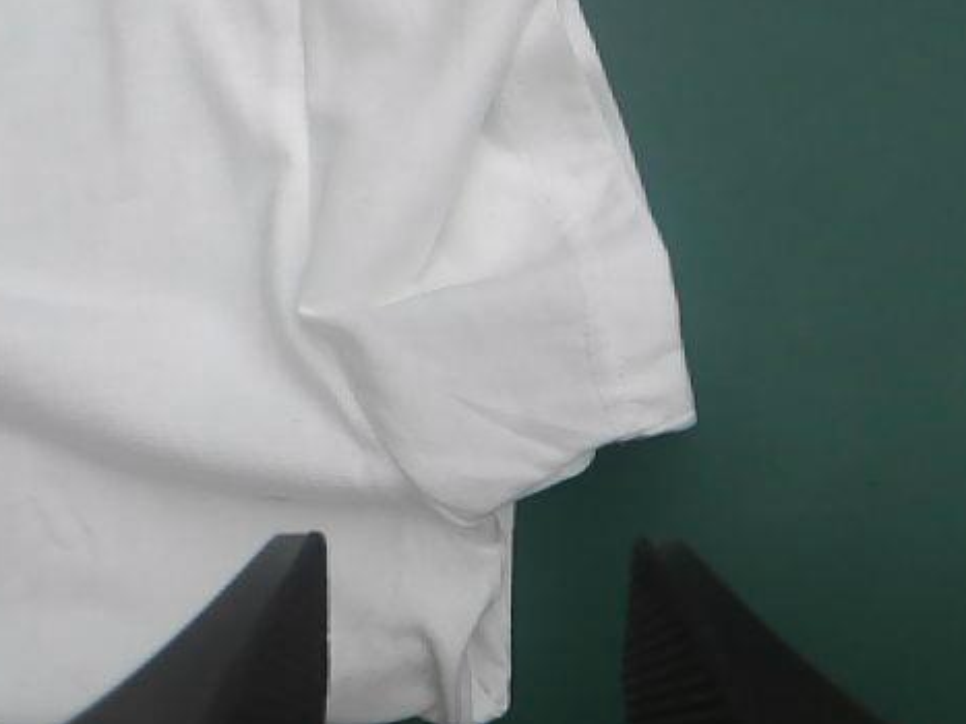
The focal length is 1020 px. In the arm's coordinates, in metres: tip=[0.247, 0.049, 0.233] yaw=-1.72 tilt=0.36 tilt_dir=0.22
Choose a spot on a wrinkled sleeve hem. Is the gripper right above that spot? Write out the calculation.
Wrinkled sleeve hem: at (520, 379)
Going straight down, the gripper lands at: (538, 463)
Offset right in the image ≈ -0.004 m
Offset up in the image ≈ 0.021 m
Image right, in the arm's axes = (cos(yaw), sin(yaw)) = (cos(-1.72), sin(-1.72)) = (-0.149, -0.989)
Image up, in the arm's axes = (-sin(yaw), cos(yaw)) = (0.989, -0.149)
Move = offset right · image right + offset up · image up = -0.004 · (-0.149, -0.989) + 0.021 · (0.989, -0.149) = (0.021, 0.001) m
Target = tip + move = (0.247, 0.049) + (0.021, 0.001) = (0.268, 0.050) m
Distance to move = √(0.021² + 0.001²) = 0.021 m
Lined up (within 0.02 m)? 0.021 ≥ 0.02, so no
